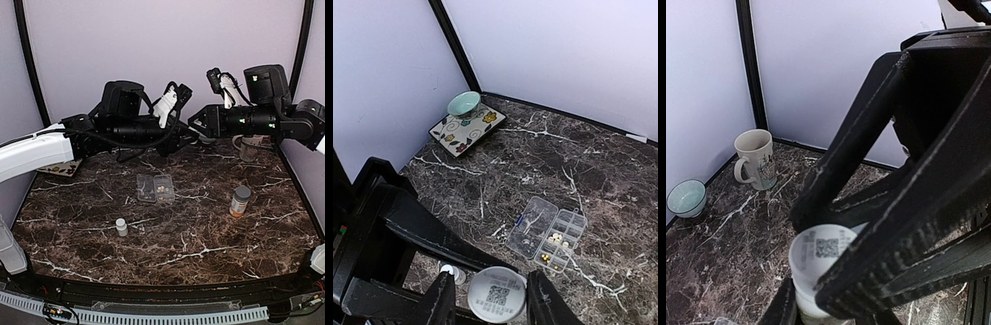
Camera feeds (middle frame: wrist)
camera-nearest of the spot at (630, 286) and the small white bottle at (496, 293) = small white bottle at (496, 293)
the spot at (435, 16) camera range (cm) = 68.6
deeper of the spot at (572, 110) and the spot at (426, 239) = spot at (572, 110)
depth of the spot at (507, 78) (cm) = 77.2
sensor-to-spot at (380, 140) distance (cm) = 70.3
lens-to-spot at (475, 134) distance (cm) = 72.2
